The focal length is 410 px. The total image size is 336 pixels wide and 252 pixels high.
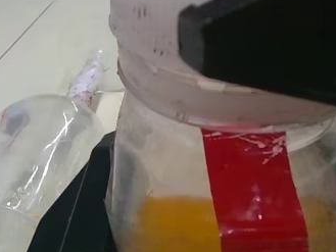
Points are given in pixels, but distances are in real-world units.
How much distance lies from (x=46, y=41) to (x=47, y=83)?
3.43 inches

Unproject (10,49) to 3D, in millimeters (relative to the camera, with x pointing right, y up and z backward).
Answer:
(-160, 79, -415)

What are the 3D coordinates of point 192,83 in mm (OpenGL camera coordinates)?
(3, 6, -53)

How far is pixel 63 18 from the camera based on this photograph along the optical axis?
1.537 feet

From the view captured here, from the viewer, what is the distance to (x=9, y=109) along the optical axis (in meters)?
0.22

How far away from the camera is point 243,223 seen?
0.180 feet

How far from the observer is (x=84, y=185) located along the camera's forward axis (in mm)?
70

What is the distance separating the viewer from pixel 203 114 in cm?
5.7

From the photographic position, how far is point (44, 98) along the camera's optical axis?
0.752 feet

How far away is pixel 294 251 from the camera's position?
5.6 cm

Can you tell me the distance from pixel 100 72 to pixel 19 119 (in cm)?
9.9

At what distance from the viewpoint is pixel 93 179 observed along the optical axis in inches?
2.80

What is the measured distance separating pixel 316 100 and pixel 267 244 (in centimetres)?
2.1

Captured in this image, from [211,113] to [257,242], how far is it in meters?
0.02
